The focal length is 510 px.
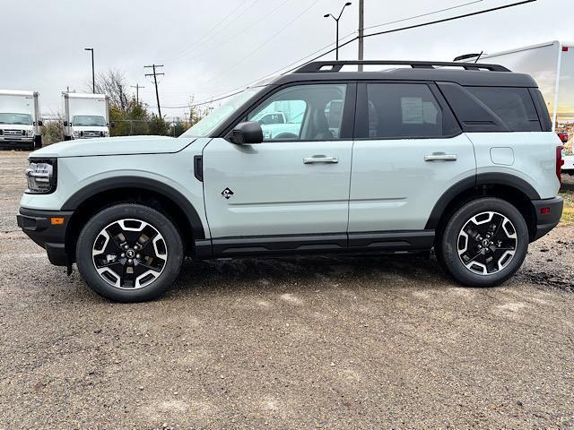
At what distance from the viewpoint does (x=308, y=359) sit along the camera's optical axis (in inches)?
123

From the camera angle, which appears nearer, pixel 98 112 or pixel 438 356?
pixel 438 356

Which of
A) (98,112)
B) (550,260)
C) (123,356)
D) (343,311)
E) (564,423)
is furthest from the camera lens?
(98,112)

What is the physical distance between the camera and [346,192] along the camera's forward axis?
4180 millimetres

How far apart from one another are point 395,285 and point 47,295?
3017 millimetres

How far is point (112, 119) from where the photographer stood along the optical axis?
132 ft

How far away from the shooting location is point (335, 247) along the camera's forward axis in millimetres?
4273

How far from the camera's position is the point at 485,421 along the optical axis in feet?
8.16

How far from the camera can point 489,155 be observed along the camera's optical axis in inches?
172

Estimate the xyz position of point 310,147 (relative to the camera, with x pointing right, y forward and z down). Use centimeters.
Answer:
(19, 412, -55)

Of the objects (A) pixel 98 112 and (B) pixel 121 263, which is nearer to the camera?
(B) pixel 121 263

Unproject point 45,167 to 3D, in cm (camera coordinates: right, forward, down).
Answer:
(-185, 387, -36)

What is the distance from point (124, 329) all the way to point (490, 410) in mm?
2391

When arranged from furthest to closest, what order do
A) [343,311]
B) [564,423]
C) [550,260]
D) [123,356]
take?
[550,260] > [343,311] > [123,356] > [564,423]

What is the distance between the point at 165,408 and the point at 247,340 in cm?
89

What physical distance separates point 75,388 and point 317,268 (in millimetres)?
2780

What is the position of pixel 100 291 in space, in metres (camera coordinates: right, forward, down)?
(-1.47, 3.96, 0.60)

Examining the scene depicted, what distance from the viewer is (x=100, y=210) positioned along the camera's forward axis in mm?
4016

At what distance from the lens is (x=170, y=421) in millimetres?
2461

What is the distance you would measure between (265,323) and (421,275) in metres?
1.93

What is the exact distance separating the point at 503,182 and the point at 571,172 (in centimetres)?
771

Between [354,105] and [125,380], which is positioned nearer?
[125,380]

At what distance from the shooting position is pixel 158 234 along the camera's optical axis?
4.00 meters
